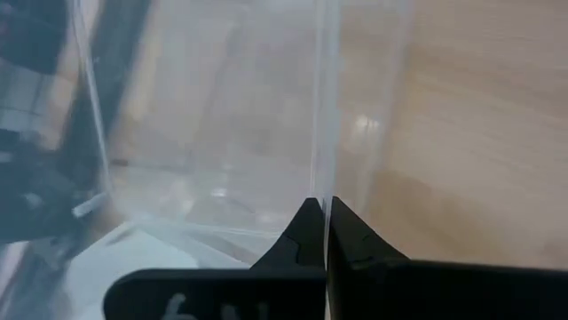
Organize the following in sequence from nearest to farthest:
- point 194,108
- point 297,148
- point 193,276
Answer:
point 193,276, point 297,148, point 194,108

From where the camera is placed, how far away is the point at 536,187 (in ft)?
0.537

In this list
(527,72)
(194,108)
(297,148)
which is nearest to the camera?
(527,72)

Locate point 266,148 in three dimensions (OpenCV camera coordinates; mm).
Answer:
(-16, -12, 258)

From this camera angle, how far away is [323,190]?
0.228 metres

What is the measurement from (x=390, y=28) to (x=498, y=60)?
0.243 feet

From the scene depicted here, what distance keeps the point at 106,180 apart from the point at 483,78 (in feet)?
1.481

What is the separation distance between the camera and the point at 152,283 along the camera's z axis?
0.035 metres

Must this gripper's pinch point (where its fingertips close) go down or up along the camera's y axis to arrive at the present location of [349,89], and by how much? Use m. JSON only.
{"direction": "up", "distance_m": 0.075}

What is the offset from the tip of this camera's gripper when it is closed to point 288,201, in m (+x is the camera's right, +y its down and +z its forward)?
(-0.007, 0.015, 0.132)

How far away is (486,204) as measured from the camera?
174 millimetres

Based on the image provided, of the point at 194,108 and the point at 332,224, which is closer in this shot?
the point at 332,224

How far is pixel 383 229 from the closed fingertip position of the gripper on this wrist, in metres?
0.114

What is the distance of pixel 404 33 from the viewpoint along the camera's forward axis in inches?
8.20

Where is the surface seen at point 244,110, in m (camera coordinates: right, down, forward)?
(-0.039, -0.049, 0.276)

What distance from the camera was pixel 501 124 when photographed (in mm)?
175

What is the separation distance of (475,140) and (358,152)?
7.5 cm

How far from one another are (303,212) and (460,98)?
0.156 m

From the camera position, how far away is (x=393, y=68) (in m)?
0.209

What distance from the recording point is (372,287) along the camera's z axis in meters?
0.050

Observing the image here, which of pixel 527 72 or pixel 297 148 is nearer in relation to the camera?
pixel 527 72

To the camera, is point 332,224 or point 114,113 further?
point 114,113

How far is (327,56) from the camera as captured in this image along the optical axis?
0.774ft

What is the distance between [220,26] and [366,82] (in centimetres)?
20.6

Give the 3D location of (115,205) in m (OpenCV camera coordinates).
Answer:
(-0.229, 0.060, 0.387)

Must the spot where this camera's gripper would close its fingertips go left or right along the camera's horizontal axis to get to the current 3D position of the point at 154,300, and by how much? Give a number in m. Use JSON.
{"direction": "left", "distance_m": 0.027}

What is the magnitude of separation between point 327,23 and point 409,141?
119 mm
